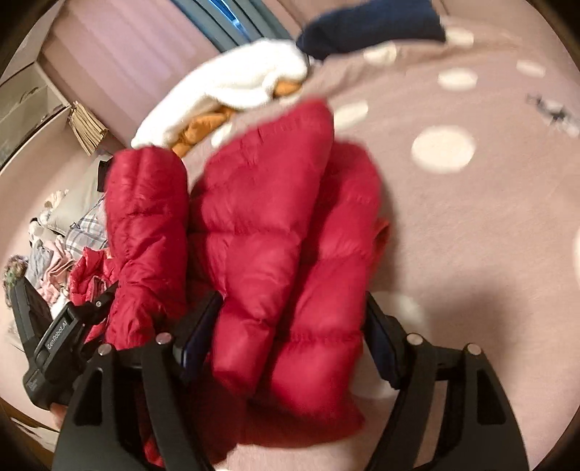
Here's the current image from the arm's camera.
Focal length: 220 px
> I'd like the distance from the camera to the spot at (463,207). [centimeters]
About 11.2 cm.
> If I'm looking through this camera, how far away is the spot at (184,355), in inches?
Around 2.5 in.
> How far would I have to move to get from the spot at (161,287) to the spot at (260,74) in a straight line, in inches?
Somewhere around 14.3 in.
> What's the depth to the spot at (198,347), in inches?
That's 2.9 in.
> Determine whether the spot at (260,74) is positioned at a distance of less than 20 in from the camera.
yes
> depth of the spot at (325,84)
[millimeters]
Estimated at 284 mm.
